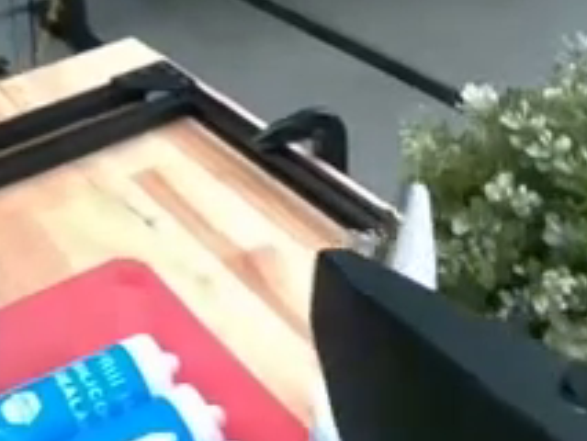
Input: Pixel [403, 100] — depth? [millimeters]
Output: 2506
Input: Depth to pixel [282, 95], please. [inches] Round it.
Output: 100
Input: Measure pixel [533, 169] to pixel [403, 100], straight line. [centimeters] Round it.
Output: 213
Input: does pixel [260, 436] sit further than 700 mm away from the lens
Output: No
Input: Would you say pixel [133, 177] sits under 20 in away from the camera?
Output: No
